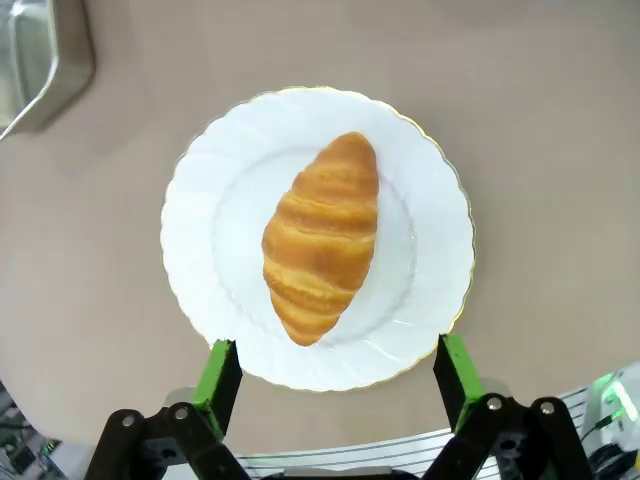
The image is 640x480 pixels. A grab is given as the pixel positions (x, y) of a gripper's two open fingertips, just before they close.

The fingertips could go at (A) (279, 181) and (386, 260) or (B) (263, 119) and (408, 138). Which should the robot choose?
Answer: A

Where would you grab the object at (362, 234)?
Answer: [[252, 236], [389, 259]]

